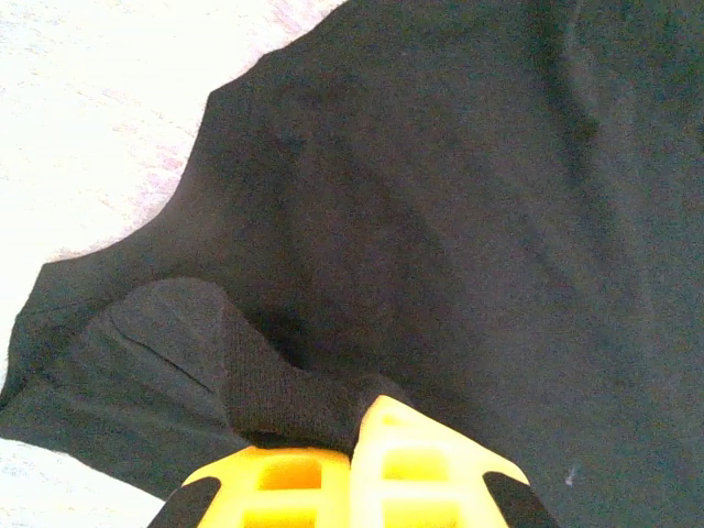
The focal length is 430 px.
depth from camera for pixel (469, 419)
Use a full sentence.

Seen from the camera, pixel (469, 419) lies at a depth of 252mm.

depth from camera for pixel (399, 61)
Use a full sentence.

Seen from the camera, pixel (399, 61) lies at a depth of 227mm.

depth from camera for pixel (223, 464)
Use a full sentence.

Seen from the camera, pixel (223, 464) lies at a depth of 68mm.

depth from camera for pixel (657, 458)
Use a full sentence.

Seen from the camera, pixel (657, 458) lies at a depth of 269mm.

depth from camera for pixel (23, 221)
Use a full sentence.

Seen from the camera, pixel (23, 221) lies at a depth of 214mm.

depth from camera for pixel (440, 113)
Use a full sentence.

Seen from the camera, pixel (440, 113) lies at a depth of 233mm.

